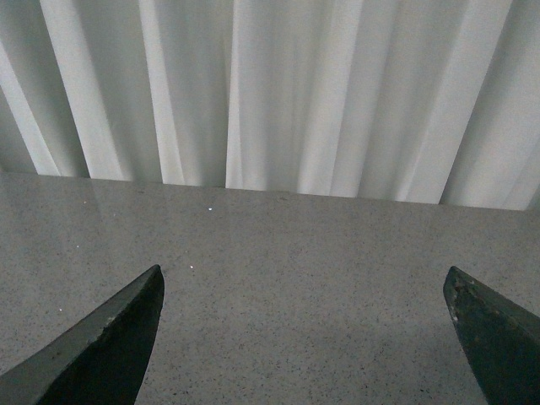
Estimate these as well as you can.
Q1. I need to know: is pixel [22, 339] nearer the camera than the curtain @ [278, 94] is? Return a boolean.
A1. True

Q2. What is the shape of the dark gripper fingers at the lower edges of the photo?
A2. The dark gripper fingers are elongated and taper to a narrow tip.

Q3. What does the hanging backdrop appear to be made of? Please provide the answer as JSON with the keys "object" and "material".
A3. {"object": "hanging backdrop", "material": "fabric"}

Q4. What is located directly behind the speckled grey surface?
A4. A pale, pleated curtain hangs directly behind the speckled grey surface.

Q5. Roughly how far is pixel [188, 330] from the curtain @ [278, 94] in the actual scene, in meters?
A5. Somewhere around 0.412 m.

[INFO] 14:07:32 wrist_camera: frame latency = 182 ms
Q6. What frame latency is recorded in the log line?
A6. 182 ms

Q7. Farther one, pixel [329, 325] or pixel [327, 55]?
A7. That's pixel [327, 55].

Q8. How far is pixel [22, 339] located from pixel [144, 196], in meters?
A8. Looks like 0.325 m.

